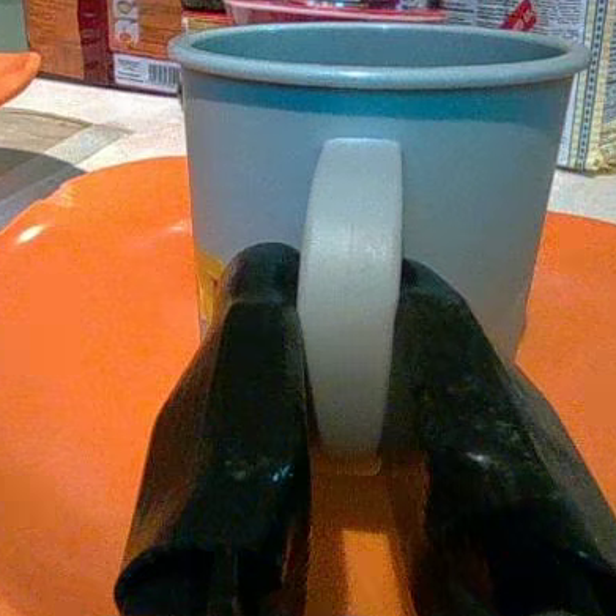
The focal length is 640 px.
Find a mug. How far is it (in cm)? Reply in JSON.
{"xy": [378, 170], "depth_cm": 9.2}
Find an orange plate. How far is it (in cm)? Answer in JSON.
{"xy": [30, 389], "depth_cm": 14.0}
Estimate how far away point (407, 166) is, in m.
0.102
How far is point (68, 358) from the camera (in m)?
0.153
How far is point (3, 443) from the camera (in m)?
0.122
